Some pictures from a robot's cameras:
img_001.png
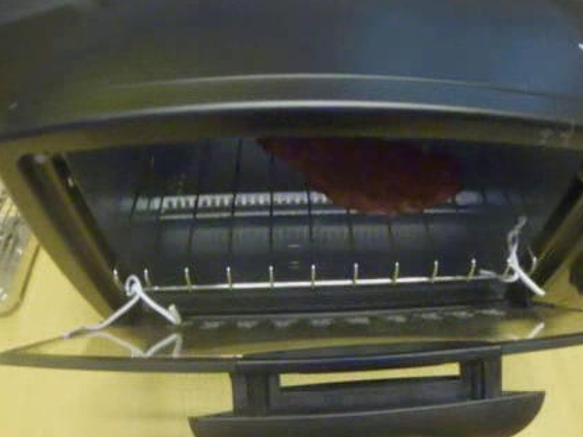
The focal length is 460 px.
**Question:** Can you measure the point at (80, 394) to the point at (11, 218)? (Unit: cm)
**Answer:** 18.0

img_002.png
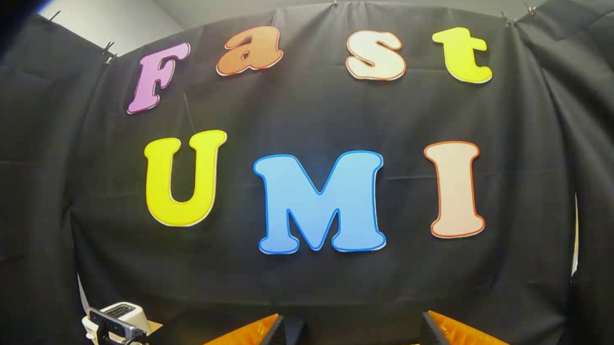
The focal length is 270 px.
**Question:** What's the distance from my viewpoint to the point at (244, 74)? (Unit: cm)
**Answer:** 80.7

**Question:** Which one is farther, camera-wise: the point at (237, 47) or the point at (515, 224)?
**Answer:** point at (237, 47)

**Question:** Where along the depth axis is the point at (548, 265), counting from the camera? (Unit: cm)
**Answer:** 51.8

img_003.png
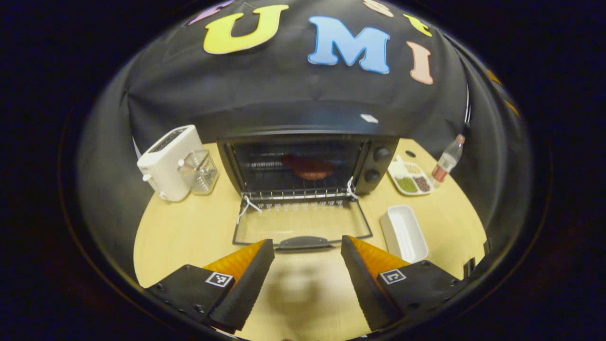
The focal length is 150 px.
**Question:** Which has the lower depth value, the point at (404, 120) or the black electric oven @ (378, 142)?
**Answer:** black electric oven @ (378, 142)

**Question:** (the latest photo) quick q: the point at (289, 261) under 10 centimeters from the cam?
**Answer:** No.

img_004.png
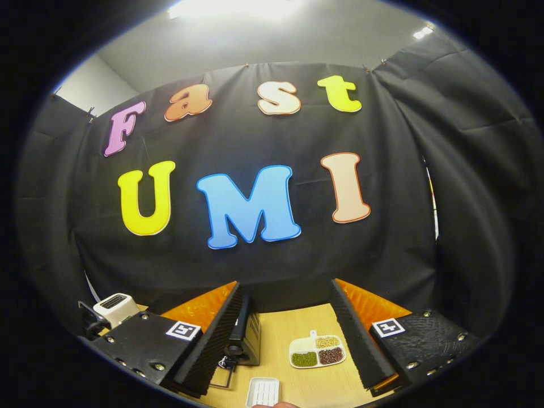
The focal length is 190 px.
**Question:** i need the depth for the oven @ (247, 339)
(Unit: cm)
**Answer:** 31.7

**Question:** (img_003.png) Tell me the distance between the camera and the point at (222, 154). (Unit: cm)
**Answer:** 25.5

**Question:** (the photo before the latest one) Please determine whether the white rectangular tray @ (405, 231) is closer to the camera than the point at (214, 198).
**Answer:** Yes.

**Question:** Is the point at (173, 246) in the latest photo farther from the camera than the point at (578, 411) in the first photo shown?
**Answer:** Yes.

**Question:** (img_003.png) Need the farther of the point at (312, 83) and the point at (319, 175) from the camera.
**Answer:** point at (312, 83)

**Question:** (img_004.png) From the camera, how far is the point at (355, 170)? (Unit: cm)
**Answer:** 67.7

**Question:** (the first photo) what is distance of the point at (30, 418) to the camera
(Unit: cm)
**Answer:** 23.3

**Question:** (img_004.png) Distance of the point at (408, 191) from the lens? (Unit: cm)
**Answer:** 62.7

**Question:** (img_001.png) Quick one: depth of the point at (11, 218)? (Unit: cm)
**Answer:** 32.5

